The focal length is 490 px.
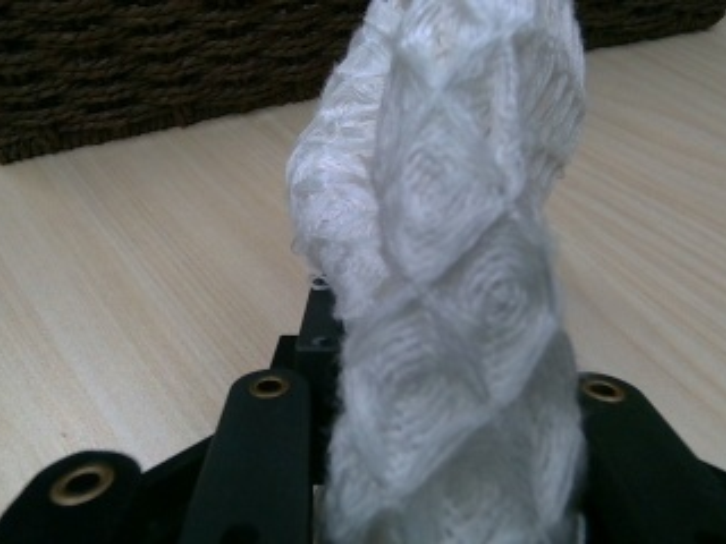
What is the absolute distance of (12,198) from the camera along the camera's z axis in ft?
0.65

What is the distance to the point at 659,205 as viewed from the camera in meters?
0.20

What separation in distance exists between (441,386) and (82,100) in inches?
7.91

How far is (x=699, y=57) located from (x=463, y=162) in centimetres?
27.1

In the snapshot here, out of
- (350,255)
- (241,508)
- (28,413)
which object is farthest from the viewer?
(28,413)

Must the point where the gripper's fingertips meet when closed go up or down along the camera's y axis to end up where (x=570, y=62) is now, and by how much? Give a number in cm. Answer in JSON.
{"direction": "up", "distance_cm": 3.7}

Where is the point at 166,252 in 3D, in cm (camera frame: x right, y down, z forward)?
(-7.4, -0.7, 18.5)

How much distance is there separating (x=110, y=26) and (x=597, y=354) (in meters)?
0.21

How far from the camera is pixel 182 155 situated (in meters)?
0.21

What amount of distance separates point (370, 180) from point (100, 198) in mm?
159

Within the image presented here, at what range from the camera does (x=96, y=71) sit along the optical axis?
18.9 centimetres

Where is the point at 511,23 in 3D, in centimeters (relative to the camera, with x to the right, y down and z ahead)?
(2.0, -3.4, 6.6)

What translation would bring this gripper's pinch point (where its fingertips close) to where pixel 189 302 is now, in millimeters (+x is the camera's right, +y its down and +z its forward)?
(-69, 4, 61)

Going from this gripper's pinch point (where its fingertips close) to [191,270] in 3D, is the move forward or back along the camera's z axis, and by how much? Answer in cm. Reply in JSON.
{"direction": "forward", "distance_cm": 6.8}

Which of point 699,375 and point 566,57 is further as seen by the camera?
point 699,375

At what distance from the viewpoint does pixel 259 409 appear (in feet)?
0.24

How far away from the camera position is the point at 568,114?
7.4cm

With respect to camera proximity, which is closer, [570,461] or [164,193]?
[570,461]

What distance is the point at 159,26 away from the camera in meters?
0.18

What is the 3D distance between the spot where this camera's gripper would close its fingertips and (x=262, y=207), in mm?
103

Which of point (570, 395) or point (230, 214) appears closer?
point (570, 395)

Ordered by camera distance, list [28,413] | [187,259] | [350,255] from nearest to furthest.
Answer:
1. [350,255]
2. [28,413]
3. [187,259]

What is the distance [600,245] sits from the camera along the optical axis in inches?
7.50

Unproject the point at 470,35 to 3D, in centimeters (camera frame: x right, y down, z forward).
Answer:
(1.5, -3.3, 6.8)

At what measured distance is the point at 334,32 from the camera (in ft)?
0.69

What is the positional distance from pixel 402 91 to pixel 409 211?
1.9 cm
